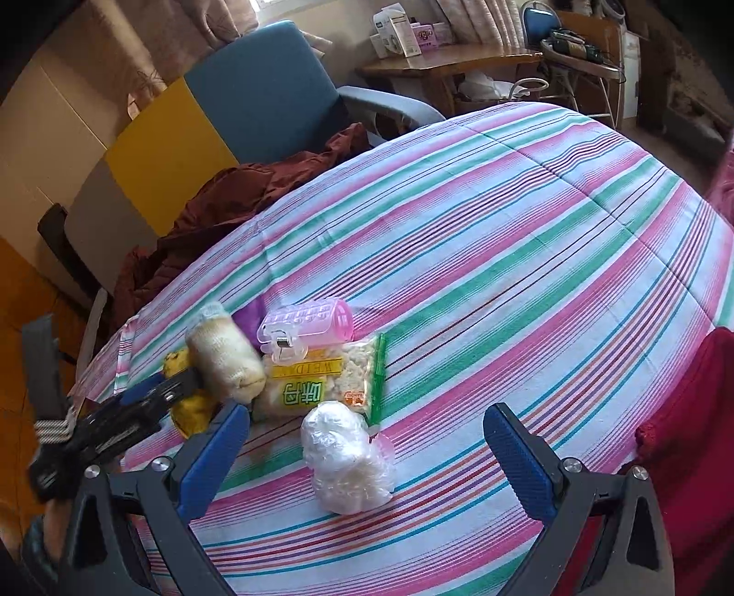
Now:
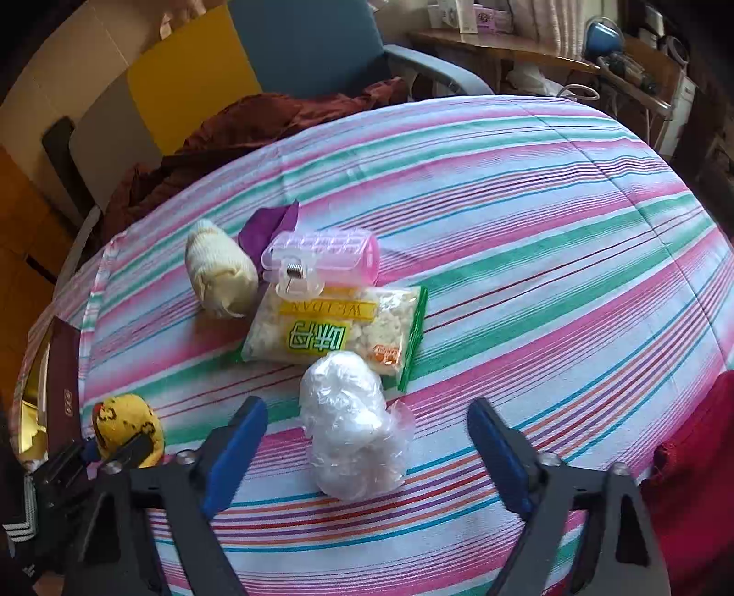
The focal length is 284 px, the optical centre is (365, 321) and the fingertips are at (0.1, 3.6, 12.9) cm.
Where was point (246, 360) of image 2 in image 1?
[256, 419]
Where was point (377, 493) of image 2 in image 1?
[371, 508]
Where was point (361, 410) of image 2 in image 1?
[344, 444]
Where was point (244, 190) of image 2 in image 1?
[235, 269]
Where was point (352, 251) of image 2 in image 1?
[325, 317]
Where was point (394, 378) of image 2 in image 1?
[366, 415]
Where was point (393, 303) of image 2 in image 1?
[355, 355]
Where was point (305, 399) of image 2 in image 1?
[304, 442]
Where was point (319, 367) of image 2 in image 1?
[311, 417]
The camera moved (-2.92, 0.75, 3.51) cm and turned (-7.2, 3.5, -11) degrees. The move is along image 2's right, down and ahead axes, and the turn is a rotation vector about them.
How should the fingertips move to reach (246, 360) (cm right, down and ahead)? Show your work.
Match in image 1: (256, 419)
Lens distortion: too large to triangulate
Depth ≈ 16.6 cm
Right of the camera ≈ -7.5 cm
Down from the camera ≈ 2.4 cm
From the fingertips = (right, down, depth) − fingertips = (-7.5, 2.4, 16.6) − (0.1, 3.6, 12.9) = (-7.6, -1.2, 3.7) cm
Would the fingertips close on that exact spot? no
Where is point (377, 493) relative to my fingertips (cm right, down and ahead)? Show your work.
Match in image 1: (371, 508)
Lens distortion: too large to triangulate
Depth ≈ 11.3 cm
Right of the camera ≈ 0.6 cm
Down from the camera ≈ 7.9 cm
From the fingertips = (right, down, depth) − fingertips = (0.6, 7.9, 11.3) − (0.1, 3.6, 12.9) = (0.5, 4.3, -1.6) cm
Would the fingertips close on that exact spot? no
